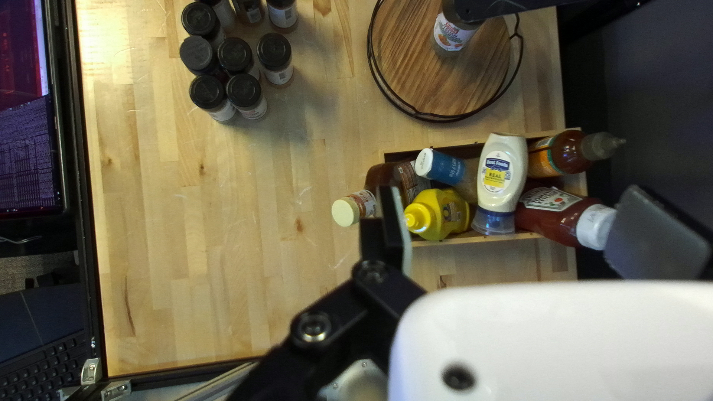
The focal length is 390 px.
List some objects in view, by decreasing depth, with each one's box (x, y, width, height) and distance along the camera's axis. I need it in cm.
- black keyboard: [0, 330, 88, 71], 74.5 cm
- round wooden tray: [369, 0, 142, 121], 61.3 cm
- computer monitor: [0, 0, 64, 220], 58.9 cm
- wooden box: [383, 130, 204, 141], 56.1 cm
- blue bottle with white cap: [414, 148, 65, 55], 55.2 cm
- yellow mustard bottle: [404, 188, 67, 52], 51.9 cm
- spice jar with black lid: [257, 33, 36, 54], 50.6 cm
- spice jar with black lid: [217, 37, 43, 43], 50.2 cm
- spice jar with black lid: [226, 74, 41, 46], 50.2 cm
- spice jar with black lid: [181, 2, 44, 47], 49.7 cm
- spice jar with black lid: [189, 75, 47, 47], 49.7 cm
- spice jar with black lid: [179, 36, 49, 46], 49.3 cm
- glass bottle with label: [528, 130, 98, 48], 48.6 cm
- red ketchup bottle: [515, 186, 101, 64], 47.2 cm
- glass bottle with label: [332, 161, 100, 65], 45.9 cm

